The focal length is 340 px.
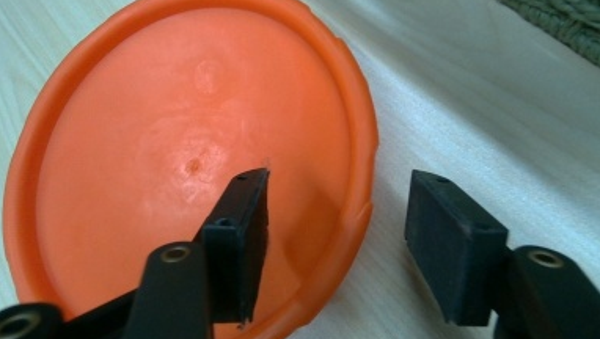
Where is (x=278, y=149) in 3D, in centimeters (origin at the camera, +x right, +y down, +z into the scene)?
(-0.8, -0.7, 12.9)

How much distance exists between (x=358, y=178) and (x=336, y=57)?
4.1 centimetres

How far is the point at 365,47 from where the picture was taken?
137 millimetres

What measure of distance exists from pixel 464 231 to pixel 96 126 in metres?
0.151

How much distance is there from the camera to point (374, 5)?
14.0 cm

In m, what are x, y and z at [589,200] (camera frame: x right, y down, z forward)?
(0.090, 0.010, 0.104)

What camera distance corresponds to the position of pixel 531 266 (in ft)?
0.200

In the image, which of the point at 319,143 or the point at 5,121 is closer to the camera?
the point at 319,143

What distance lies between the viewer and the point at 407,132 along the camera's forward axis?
124mm

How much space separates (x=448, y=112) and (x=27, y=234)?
6.71 inches

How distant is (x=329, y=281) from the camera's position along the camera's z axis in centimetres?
10.5

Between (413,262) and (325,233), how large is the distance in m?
0.031

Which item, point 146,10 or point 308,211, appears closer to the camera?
point 308,211

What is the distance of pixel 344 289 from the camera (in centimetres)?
11.8

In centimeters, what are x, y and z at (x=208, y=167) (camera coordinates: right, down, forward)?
(-3.6, -0.1, 13.6)

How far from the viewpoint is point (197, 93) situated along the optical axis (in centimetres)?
14.2

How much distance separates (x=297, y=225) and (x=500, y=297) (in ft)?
0.221

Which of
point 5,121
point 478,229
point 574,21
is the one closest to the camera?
point 478,229

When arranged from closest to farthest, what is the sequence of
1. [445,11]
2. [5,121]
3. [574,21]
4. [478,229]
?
[478,229] < [574,21] < [445,11] < [5,121]

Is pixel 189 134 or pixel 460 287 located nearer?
pixel 460 287

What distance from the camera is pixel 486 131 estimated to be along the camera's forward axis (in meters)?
0.117

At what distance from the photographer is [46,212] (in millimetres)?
144

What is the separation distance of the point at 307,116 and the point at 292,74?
0.70 inches
